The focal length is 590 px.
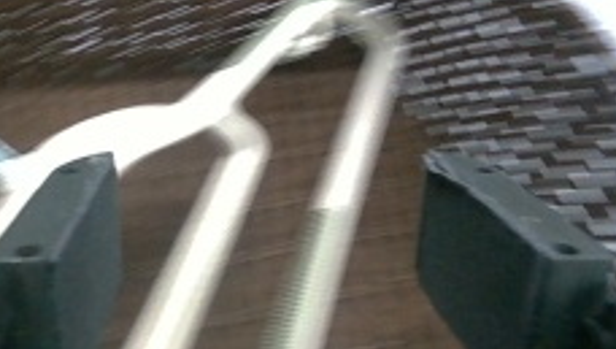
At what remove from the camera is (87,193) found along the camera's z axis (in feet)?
0.27

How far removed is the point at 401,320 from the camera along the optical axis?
263 millimetres

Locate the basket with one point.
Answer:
[528, 85]

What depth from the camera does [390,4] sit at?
0.34 m

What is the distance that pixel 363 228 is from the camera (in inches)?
11.26

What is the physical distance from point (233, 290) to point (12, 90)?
6.10 inches

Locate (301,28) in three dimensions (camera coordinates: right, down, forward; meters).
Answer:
(-0.004, -0.077, 0.310)

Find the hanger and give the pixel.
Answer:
[193,120]

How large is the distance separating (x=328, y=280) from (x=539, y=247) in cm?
19.3

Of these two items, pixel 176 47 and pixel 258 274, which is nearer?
pixel 258 274

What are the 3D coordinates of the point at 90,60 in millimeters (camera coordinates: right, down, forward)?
(-117, -61, 300)

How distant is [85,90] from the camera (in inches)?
11.58

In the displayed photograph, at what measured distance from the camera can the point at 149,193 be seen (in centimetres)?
26.8

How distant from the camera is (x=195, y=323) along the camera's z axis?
0.24 m

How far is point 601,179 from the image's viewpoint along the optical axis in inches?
8.96

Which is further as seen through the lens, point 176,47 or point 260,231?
point 176,47

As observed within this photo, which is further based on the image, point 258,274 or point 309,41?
point 309,41

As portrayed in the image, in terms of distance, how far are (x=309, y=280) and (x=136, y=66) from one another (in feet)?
0.49

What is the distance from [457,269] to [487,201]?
0.01 metres
